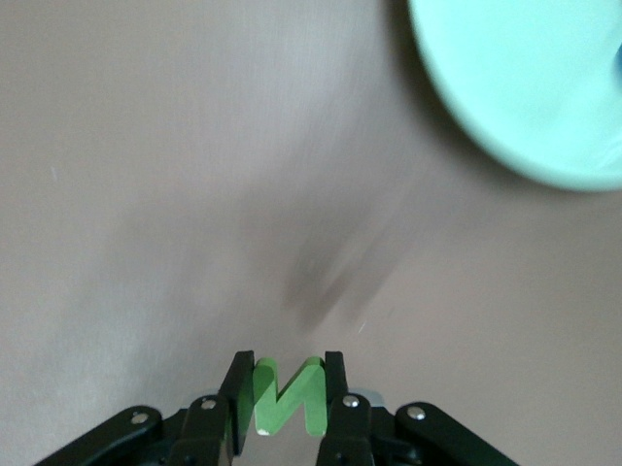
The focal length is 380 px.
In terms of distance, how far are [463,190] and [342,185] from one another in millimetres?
65

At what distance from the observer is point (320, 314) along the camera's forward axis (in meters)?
0.20

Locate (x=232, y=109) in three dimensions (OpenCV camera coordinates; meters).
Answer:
(-0.039, -0.061, 0.183)

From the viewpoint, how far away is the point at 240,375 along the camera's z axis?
137 mm

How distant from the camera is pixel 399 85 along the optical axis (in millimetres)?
187

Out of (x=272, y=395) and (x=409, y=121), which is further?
(x=409, y=121)

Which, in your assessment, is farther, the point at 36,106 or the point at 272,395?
the point at 36,106

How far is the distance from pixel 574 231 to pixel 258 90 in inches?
7.49

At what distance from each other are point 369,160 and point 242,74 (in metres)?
0.07

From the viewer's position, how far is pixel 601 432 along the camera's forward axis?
0.781ft

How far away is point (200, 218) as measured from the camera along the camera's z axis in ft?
0.62

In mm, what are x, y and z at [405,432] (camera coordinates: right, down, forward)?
(26, 55, 103)

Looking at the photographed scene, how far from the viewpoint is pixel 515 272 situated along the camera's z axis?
21.2 cm

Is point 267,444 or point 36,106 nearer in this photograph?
point 36,106

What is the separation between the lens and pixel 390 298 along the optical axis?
208mm

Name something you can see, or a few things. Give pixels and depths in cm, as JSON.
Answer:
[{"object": "green plate", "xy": [525, 83], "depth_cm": 19.1}]

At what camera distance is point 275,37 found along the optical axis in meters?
0.18

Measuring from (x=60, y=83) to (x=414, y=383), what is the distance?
0.24m
